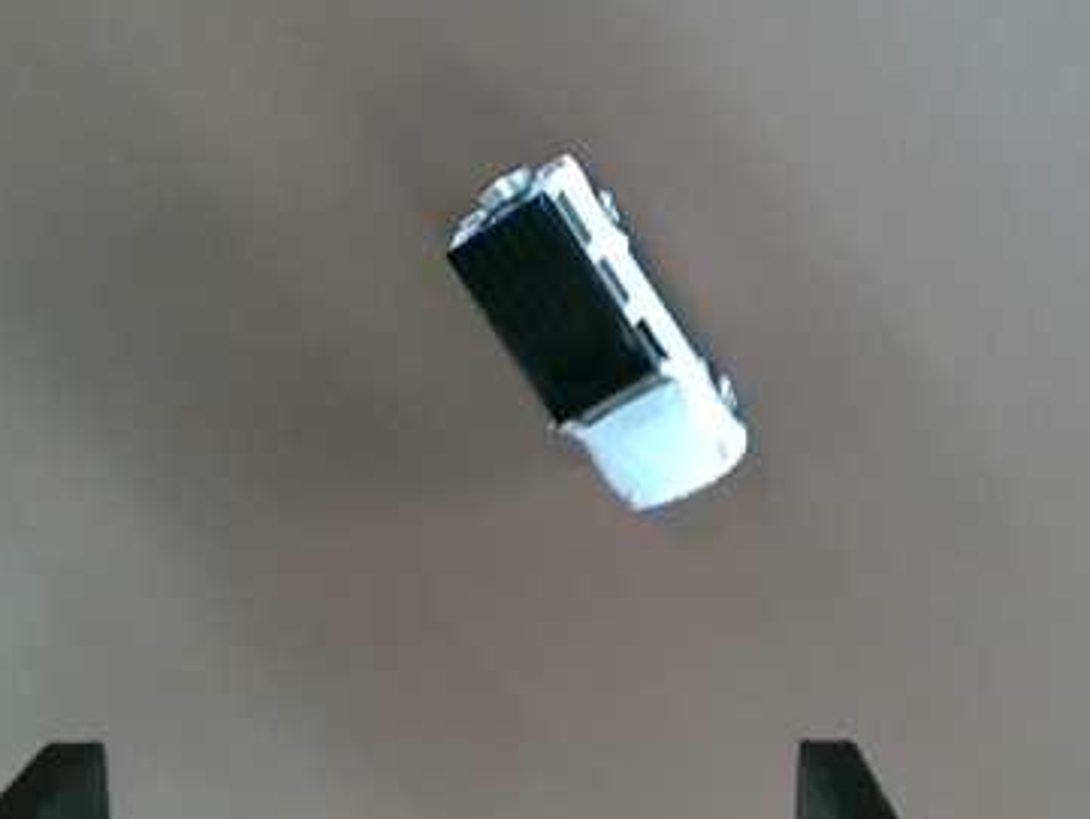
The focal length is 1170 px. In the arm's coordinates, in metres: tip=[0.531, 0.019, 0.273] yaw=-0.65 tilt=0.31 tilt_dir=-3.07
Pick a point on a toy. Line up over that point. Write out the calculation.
Toy: pixel (593, 339)
Where the gripper would land: (679, 273)
Offset right in the image ≈ -0.023 m
Offset up in the image ≈ -0.010 m
Image right, in the arm's axes = (cos(yaw), sin(yaw)) = (cos(-0.65), sin(-0.65)) = (0.796, -0.605)
Image up, in the arm's axes = (-sin(yaw), cos(yaw)) = (0.605, 0.796)
Move = offset right × image right + offset up × image up = -0.023 × (0.796, -0.605) + (-0.010) × (0.605, 0.796) = (-0.024, 0.006) m
Target = tip + move = (0.531, 0.019) + (-0.024, 0.006) = (0.507, 0.025) m
Length of the move = √((-0.024)² + 0.006²) = 0.025 m
Already lined up (within 0.02 m)? 0.025 ≥ 0.02, so no
